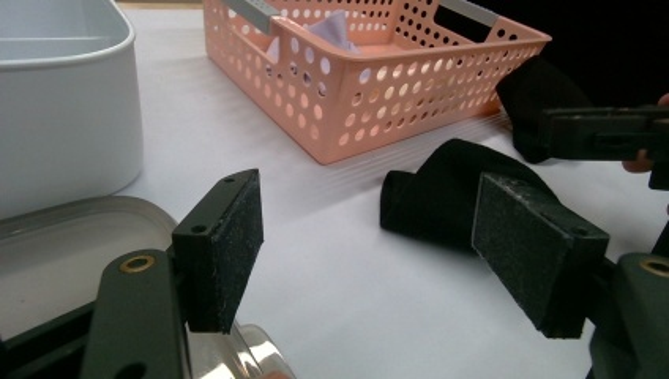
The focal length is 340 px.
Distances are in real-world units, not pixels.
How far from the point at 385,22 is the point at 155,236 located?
0.42 meters

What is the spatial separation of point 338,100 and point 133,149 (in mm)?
115

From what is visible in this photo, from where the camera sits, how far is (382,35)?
47.1cm

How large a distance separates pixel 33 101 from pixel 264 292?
0.12 meters

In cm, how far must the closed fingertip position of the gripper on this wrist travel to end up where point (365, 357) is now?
8.1

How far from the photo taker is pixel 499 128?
0.35 metres

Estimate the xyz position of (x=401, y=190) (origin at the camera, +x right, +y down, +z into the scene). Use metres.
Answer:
(0.043, 0.000, 0.219)

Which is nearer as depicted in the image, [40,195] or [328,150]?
[40,195]

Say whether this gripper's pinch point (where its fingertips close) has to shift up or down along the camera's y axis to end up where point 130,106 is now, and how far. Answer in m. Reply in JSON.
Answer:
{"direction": "up", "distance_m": 0.042}

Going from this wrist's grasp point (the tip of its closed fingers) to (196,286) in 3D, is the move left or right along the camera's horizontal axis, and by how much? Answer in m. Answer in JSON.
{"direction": "left", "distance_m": 0.038}

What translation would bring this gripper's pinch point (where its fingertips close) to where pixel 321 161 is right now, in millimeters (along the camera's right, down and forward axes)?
(-19, -21, 129)

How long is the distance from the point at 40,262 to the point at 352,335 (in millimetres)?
140

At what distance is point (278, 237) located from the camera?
0.19m

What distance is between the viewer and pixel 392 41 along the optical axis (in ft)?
1.58

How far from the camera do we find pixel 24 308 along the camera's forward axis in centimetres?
13.3

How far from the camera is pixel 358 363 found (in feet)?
0.48

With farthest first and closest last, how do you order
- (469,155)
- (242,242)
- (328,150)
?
(328,150) > (469,155) > (242,242)

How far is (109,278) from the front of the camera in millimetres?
62

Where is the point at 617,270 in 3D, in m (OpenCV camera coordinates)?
(0.053, 0.015, 0.063)

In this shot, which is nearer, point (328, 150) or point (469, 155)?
point (469, 155)

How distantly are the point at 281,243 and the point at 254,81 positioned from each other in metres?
0.15

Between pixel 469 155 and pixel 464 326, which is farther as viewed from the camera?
pixel 469 155

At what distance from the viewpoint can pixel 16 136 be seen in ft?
0.44

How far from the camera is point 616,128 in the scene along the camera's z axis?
174mm

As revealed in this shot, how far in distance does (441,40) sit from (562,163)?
0.21 m

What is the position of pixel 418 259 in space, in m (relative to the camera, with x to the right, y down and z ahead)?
(0.049, 0.040, 0.197)

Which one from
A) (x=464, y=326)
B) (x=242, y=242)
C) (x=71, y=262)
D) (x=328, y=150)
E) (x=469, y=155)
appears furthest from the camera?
(x=328, y=150)
